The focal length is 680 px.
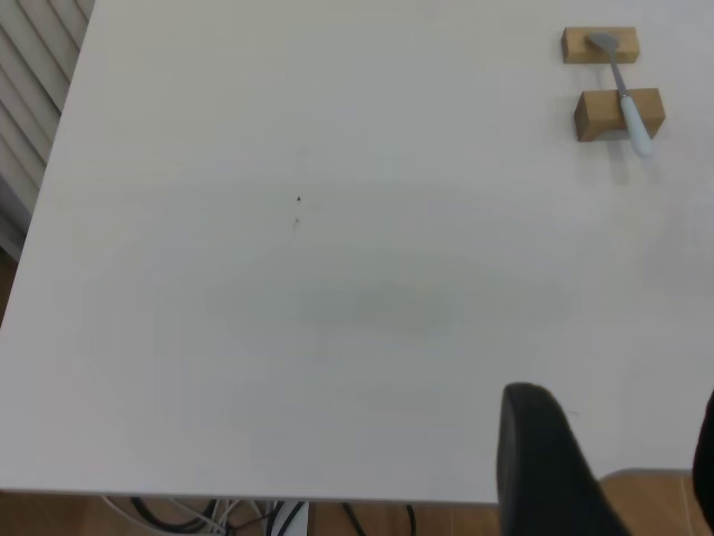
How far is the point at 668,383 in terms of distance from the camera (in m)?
0.48

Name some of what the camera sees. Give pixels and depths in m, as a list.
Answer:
- blue spoon [625,95]: 0.547 m

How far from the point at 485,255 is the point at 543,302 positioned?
2.23 inches

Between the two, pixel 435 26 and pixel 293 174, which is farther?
pixel 435 26

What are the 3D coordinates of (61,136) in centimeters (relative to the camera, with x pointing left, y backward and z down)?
(26.2, -59.8, -12.1)

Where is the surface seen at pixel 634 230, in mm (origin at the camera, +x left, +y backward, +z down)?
(-209, -533, -35)

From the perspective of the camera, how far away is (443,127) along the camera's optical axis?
58.5cm

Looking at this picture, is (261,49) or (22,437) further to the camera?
(261,49)

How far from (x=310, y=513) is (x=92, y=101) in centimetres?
80.8

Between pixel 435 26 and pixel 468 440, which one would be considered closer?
pixel 468 440

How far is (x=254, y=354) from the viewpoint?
501mm

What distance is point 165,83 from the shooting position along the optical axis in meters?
0.62

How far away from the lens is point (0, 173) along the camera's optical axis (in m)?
0.83

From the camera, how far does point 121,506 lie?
1205mm

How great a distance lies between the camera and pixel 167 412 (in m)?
0.48

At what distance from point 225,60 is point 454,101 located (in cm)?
21.2

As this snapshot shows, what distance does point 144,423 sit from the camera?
481 mm

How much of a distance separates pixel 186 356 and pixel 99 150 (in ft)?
0.70
